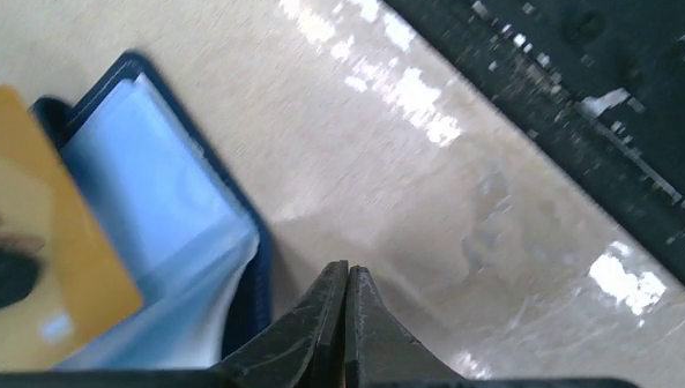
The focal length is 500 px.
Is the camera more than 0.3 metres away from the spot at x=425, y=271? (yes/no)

no

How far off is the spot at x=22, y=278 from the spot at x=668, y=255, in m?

about 0.193 metres

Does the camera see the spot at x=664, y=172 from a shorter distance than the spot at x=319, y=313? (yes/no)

no

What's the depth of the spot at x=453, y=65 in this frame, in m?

about 0.150 metres

